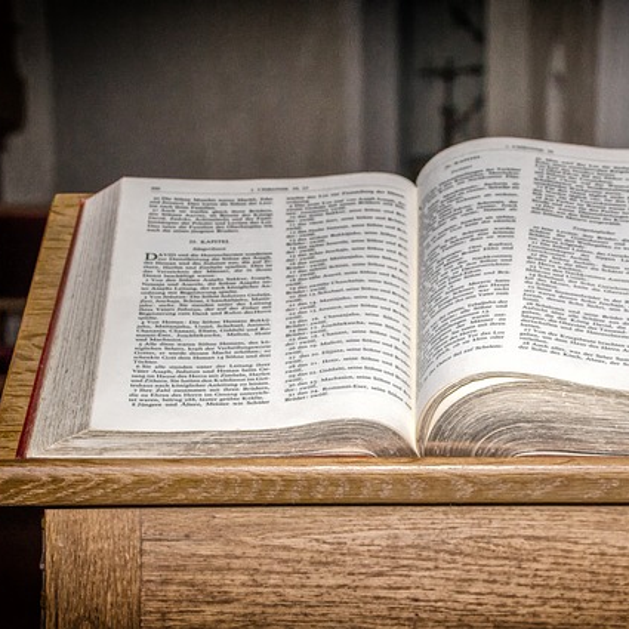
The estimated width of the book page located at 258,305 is 19.5 cm.
